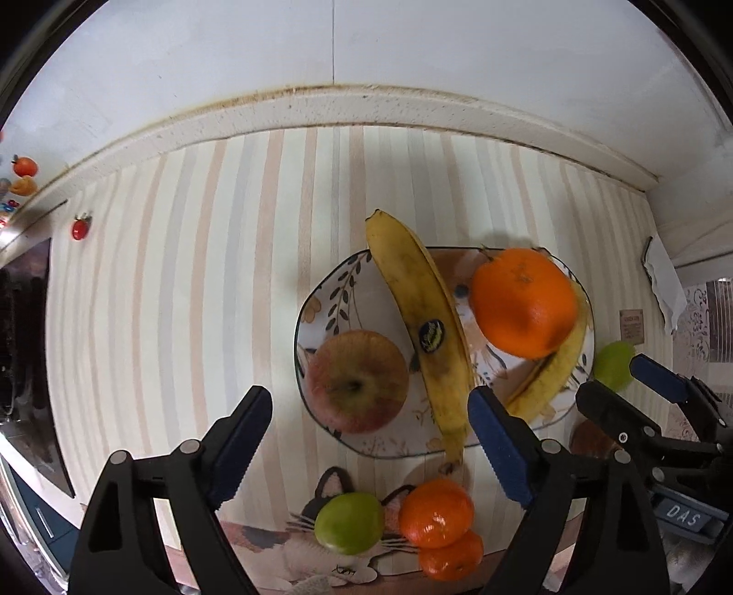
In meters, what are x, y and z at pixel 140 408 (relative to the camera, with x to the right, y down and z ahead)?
(-0.230, 0.099, 0.200)

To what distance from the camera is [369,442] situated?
0.631 ft

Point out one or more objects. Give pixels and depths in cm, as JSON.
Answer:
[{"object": "tabletop", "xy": [183, 284], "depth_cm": 21.7}, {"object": "lime", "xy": [349, 522], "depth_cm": 16.7}, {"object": "plate", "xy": [321, 293], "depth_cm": 19.9}]

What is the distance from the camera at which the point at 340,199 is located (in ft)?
0.77

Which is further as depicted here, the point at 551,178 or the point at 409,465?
the point at 551,178

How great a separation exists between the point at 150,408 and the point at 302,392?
17.2 centimetres

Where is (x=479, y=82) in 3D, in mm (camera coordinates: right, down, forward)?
(108, -221, 189)

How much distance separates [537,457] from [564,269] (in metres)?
0.22

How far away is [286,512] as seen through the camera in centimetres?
20.3

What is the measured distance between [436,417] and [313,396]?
95mm

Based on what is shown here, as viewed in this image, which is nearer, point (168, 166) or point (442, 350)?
point (442, 350)

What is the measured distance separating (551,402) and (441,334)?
14.8 cm

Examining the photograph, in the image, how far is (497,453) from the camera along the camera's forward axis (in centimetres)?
8.1

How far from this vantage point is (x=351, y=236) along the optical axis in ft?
0.76

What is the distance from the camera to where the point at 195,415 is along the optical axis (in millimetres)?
206

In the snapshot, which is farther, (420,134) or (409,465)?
(420,134)

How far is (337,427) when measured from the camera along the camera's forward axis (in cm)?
15.9

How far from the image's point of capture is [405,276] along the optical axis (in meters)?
0.18
